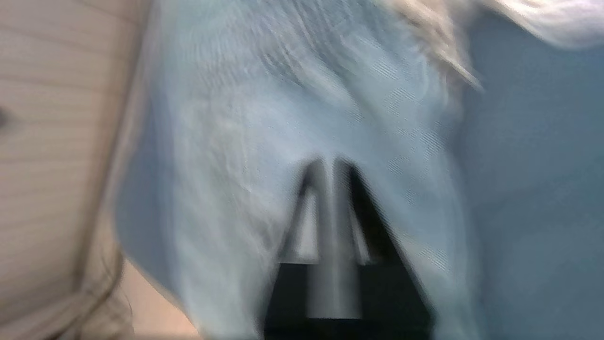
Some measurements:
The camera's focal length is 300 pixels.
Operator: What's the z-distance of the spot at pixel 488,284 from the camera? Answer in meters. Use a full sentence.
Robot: The depth at the spot at pixel 488,284 is 0.180 m.
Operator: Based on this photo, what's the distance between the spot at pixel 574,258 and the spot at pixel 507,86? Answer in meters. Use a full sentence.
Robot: Measured point to point, the spot at pixel 574,258 and the spot at pixel 507,86 are 0.096 m apart.
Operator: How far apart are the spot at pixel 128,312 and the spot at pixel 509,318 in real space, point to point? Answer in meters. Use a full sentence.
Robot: The distance from the spot at pixel 128,312 to the spot at pixel 509,318 is 1.436 m.
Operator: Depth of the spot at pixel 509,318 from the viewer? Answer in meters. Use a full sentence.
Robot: The spot at pixel 509,318 sits 0.174 m from the camera.
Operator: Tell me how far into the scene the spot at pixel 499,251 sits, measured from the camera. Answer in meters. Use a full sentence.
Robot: From where the picture was taken, the spot at pixel 499,251 is about 0.176 m away.
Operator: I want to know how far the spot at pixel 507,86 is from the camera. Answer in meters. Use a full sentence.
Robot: The spot at pixel 507,86 has a depth from the camera of 0.162 m.
